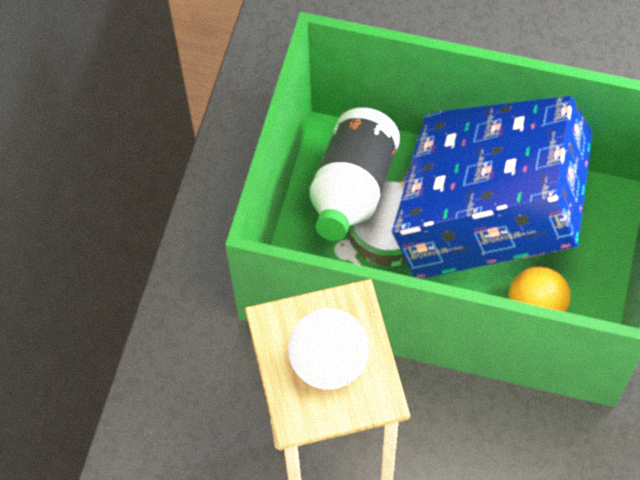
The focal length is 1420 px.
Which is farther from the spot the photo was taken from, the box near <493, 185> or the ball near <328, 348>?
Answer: box
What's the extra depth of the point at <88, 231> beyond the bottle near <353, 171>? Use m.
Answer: 0.52
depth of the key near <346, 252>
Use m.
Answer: 1.45
